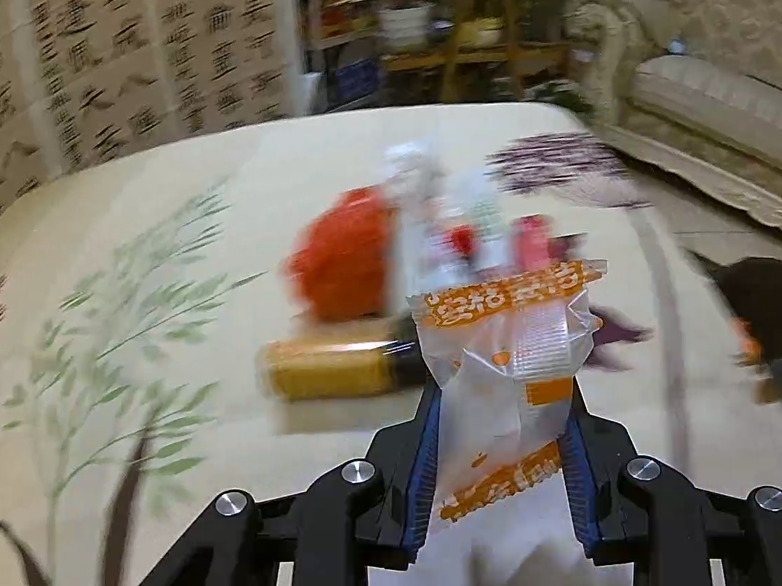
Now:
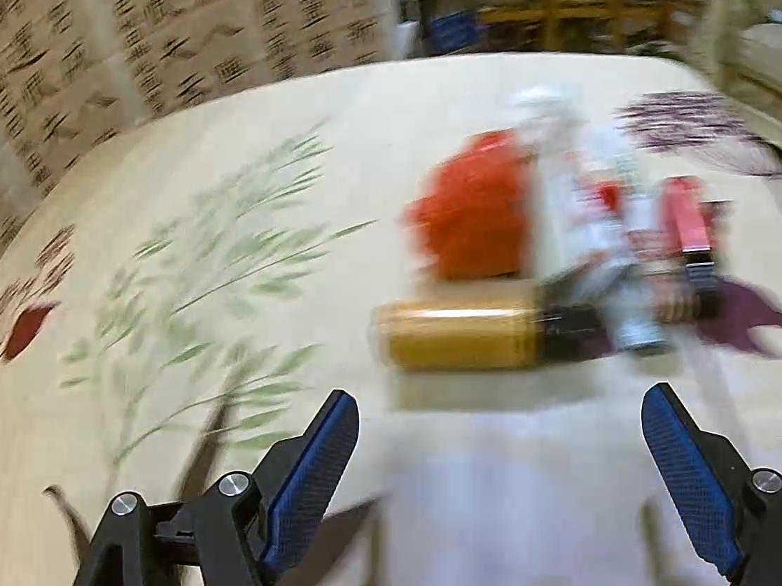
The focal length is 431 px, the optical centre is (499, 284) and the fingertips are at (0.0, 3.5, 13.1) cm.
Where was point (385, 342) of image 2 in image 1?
[271, 377]
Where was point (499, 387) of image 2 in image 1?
[366, 410]
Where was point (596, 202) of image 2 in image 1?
[448, 245]
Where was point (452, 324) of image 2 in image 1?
[322, 358]
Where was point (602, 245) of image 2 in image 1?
[450, 284]
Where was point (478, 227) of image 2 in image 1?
[345, 275]
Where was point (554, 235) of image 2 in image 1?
[410, 277]
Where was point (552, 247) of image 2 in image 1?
[408, 288]
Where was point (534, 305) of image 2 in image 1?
[390, 339]
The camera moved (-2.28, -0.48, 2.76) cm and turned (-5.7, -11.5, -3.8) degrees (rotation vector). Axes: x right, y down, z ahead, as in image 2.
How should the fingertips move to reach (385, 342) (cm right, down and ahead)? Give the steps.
In image 1: (271, 377)
Lens distortion: too large to triangulate
Depth by eye ≈ 14.4 cm
Right of the camera = (x − centre x) × depth / focal length = (385 − 499) × 14.4 / 431 = -3.8 cm
Down from the camera = (y − centre y) × depth / focal length = (342 − 284) × 14.4 / 431 = 1.9 cm
From the fingertips = (right, down, depth) − fingertips = (-3.8, 1.9, 14.4) − (0.0, 3.5, 13.1) = (-3.8, -1.6, 1.3) cm
Between the fingers? no
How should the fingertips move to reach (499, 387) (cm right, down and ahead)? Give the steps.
In image 1: (366, 410)
Lens distortion: too large to triangulate
Depth by eye ≈ 15.2 cm
Right of the camera = (x − centre x) × depth / focal length = (499 − 499) × 15.2 / 431 = 0.0 cm
Down from the camera = (y − centre y) × depth / focal length = (387 − 284) × 15.2 / 431 = 3.6 cm
From the fingertips = (right, down, depth) − fingertips = (0.0, 3.6, 15.2) − (0.0, 3.5, 13.1) = (0.0, 0.1, 2.1) cm
Between the fingers? no
